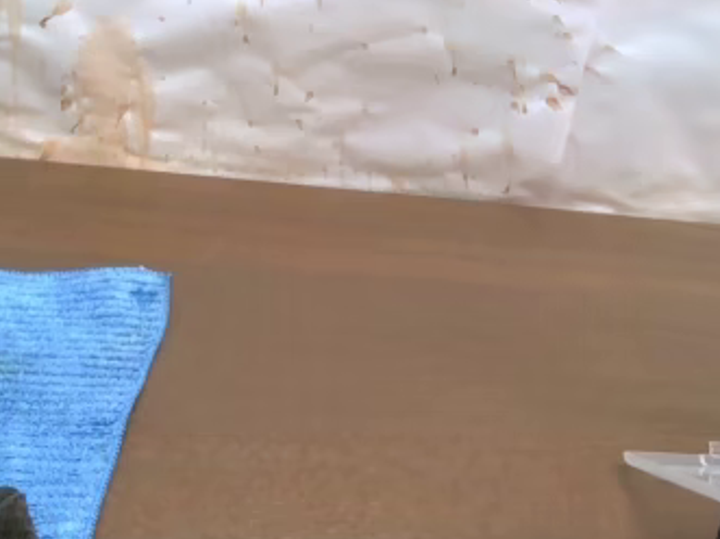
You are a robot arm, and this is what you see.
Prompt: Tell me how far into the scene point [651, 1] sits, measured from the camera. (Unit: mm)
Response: 582 millimeters

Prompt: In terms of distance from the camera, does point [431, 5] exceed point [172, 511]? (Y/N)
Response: Y

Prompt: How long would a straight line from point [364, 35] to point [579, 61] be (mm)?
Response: 185 millimeters

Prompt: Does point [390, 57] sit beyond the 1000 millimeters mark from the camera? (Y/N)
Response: N

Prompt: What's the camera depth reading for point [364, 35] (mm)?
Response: 571 millimeters

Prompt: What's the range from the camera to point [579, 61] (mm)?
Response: 598 millimeters

